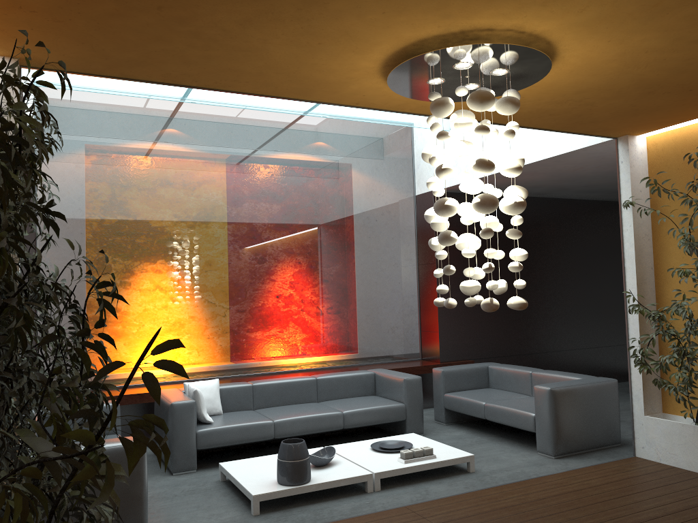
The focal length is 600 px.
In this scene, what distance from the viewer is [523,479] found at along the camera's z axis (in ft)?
16.6

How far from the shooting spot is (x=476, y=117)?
4917 millimetres

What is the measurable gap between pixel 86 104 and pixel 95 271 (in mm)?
1939

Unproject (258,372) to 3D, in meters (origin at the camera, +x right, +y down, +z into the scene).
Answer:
(-1.15, 1.42, 7.71)

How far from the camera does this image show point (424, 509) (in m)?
4.40

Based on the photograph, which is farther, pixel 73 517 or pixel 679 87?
pixel 679 87

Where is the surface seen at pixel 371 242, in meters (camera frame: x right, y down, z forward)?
(0.31, -0.27, 8.55)

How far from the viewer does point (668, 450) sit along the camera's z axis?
5.30m

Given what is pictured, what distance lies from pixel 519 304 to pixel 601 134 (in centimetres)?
289

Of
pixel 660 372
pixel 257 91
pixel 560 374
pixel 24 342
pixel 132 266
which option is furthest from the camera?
pixel 132 266

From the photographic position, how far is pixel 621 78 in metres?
4.10

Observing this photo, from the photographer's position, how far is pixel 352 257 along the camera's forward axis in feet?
27.6

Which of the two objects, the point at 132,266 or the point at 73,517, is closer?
the point at 73,517

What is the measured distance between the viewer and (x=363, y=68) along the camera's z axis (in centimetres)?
376

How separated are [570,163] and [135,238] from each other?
16.8 ft

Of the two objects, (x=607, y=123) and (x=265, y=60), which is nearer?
(x=265, y=60)

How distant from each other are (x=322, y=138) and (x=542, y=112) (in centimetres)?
401

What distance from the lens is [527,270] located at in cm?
916

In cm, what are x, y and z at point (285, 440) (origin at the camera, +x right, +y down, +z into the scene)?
(-51, 143, 480)

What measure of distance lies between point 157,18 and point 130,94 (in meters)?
3.63

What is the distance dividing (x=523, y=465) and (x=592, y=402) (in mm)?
987

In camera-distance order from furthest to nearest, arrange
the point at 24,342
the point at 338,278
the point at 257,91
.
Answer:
the point at 338,278 > the point at 257,91 > the point at 24,342

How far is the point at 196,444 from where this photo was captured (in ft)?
18.4
